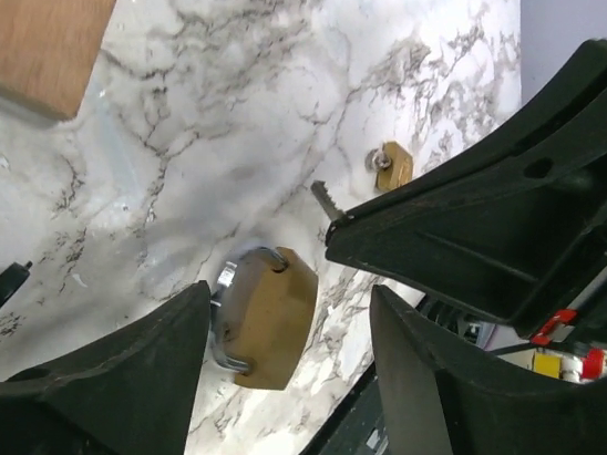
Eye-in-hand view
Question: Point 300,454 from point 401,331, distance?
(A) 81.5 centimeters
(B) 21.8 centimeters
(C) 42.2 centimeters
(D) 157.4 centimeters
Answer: B

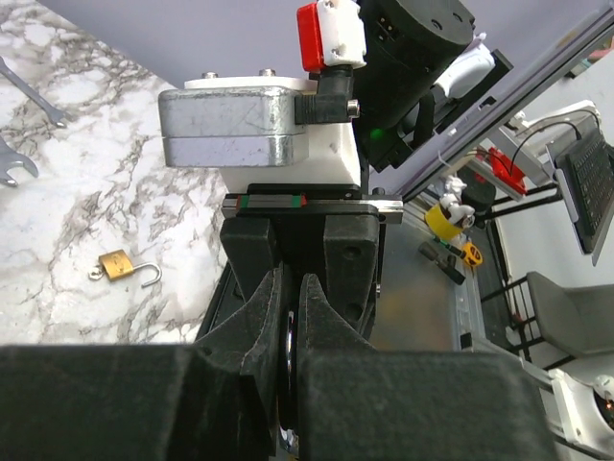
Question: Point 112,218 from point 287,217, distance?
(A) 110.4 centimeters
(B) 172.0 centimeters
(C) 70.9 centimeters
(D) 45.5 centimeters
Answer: D

